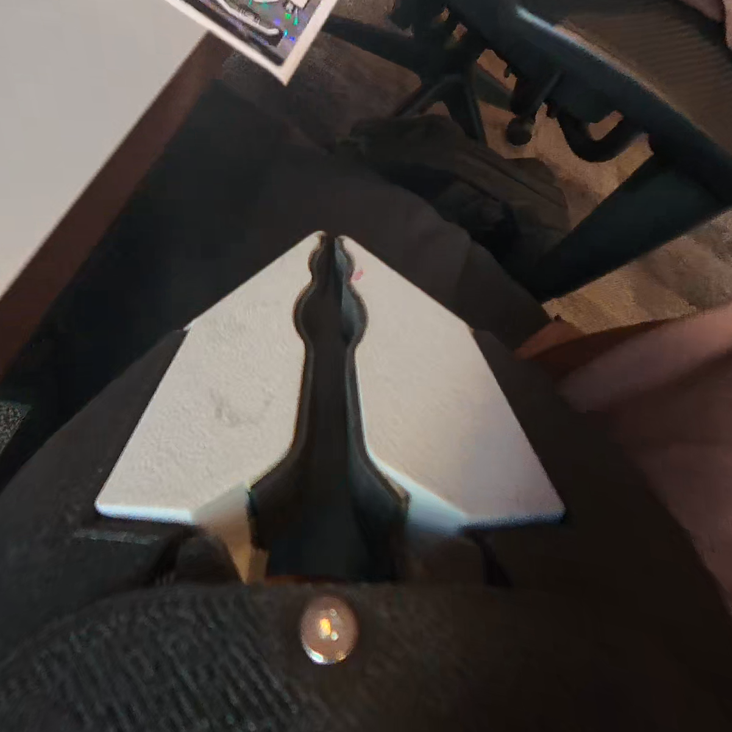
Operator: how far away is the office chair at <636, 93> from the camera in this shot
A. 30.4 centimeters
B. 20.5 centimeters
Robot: B
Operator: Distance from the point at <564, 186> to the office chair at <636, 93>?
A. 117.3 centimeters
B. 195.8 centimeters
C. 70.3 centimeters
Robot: A
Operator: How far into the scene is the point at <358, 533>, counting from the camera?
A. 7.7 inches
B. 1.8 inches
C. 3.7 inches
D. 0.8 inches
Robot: A
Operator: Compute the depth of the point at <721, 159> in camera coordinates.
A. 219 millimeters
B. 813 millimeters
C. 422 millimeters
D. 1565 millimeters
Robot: A
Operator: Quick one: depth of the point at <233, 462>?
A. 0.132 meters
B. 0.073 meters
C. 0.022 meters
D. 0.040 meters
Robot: B
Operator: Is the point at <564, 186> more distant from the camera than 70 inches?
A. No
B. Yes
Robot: A
